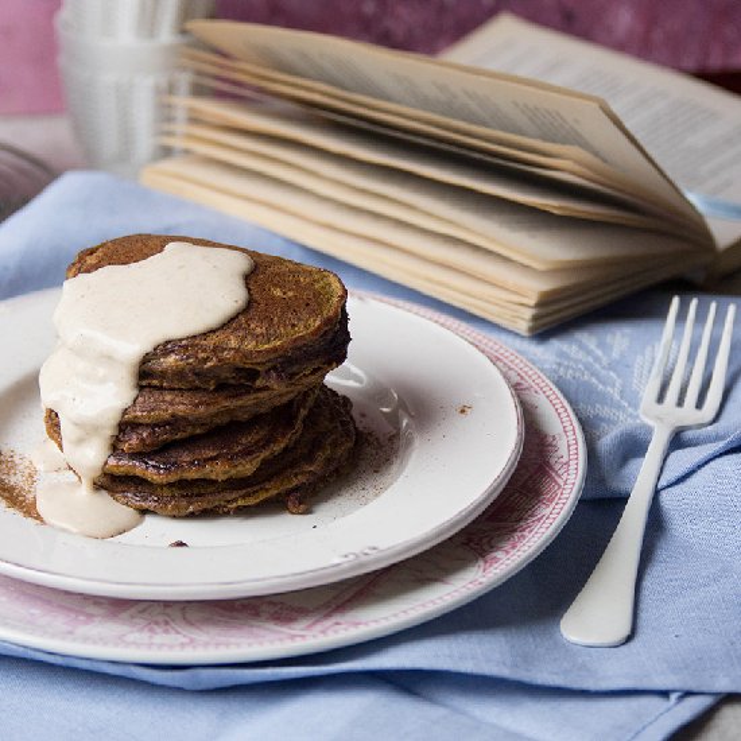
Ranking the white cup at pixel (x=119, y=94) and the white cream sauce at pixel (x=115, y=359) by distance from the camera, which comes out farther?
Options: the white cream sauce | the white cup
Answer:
the white cup
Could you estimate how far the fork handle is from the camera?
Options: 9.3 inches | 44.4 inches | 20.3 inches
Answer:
20.3 inches
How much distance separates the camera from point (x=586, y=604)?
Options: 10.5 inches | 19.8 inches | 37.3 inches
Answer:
19.8 inches
